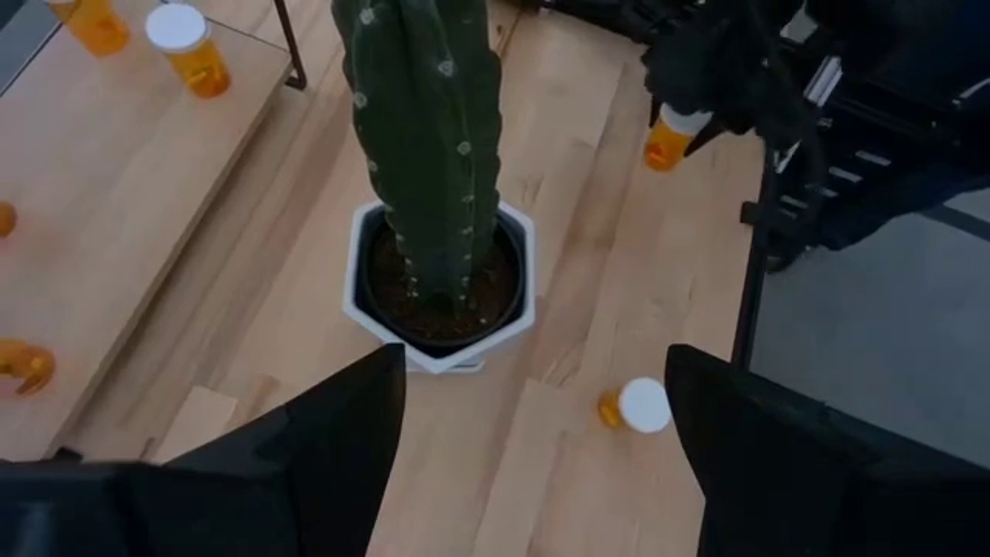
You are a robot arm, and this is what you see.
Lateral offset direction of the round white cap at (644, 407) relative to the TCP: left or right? right
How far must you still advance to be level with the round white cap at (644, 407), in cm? approximately 26.1 cm
